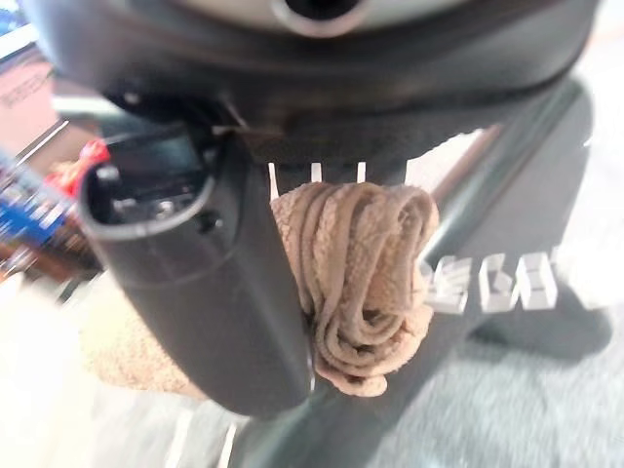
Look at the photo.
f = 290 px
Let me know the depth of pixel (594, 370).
about 34.4 cm
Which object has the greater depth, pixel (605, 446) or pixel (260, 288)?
pixel (605, 446)
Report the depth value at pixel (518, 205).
about 17.3 cm
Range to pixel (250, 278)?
about 6.3 cm
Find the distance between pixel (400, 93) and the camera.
about 5.1 cm
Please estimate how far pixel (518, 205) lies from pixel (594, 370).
about 32.3 cm
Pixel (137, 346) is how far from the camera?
about 12.3 cm
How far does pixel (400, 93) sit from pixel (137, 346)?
about 13.3 cm
